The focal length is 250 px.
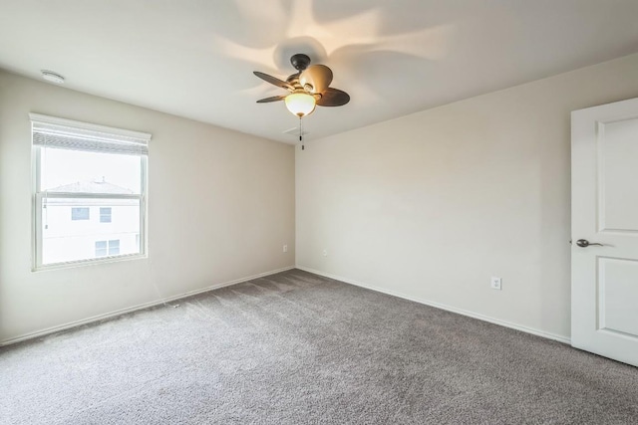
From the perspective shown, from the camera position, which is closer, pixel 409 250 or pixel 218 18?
pixel 218 18

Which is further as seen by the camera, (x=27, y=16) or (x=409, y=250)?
(x=409, y=250)

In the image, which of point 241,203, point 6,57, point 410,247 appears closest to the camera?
point 6,57

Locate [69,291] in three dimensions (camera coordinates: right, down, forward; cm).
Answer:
(-253, 80, 250)

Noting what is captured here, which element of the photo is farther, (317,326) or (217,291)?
(217,291)

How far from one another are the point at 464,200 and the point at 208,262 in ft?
11.2

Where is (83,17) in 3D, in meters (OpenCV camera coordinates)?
(-1.49, -1.24, 1.57)

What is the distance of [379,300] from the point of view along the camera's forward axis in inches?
127

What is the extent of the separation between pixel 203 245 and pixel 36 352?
69.2 inches

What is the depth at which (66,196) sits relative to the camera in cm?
250

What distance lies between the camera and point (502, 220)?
8.29 ft

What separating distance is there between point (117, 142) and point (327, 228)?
3001 millimetres

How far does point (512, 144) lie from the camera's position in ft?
8.08

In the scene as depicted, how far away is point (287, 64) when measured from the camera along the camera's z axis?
6.72ft

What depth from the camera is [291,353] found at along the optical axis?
6.79ft

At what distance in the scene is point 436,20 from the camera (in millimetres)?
1580

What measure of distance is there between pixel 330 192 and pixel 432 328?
2.43 metres

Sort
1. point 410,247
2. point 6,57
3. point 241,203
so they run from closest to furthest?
point 6,57 < point 410,247 < point 241,203

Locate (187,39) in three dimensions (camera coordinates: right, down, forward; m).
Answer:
(-0.93, -1.23, 1.75)

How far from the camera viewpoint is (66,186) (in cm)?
251

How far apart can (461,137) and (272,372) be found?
2.96 meters

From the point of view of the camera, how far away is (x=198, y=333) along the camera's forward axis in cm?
239

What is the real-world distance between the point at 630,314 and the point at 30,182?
17.0ft
